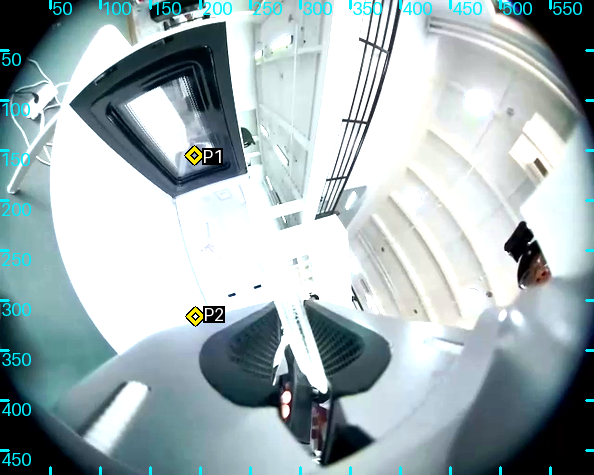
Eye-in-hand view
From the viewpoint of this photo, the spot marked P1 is 25.9 cm away.
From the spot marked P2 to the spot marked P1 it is 38.0 cm.
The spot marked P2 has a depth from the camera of 26.5 cm.
